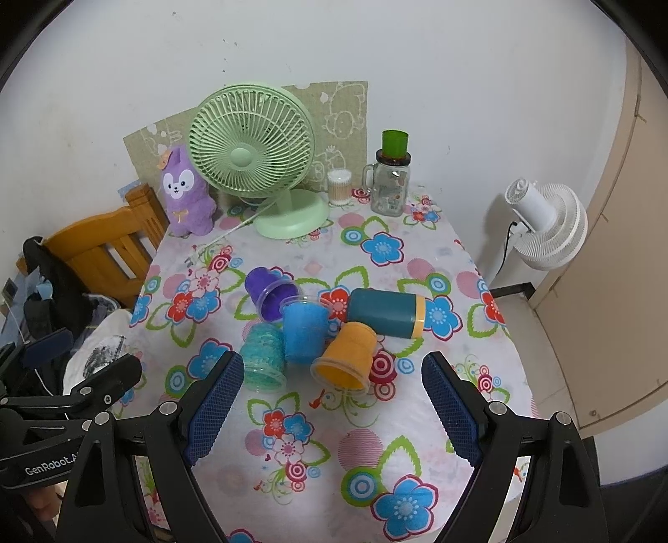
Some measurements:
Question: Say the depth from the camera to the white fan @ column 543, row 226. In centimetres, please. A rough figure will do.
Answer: About 54 cm from the camera.

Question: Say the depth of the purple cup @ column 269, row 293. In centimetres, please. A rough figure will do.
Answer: About 37 cm from the camera.

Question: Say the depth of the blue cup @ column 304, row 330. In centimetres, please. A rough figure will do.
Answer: About 33 cm from the camera.

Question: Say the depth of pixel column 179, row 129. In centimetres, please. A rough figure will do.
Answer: About 44 cm from the camera.

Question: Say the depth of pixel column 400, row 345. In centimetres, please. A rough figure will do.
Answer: About 37 cm from the camera.

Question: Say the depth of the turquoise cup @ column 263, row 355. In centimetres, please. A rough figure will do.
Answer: About 30 cm from the camera.

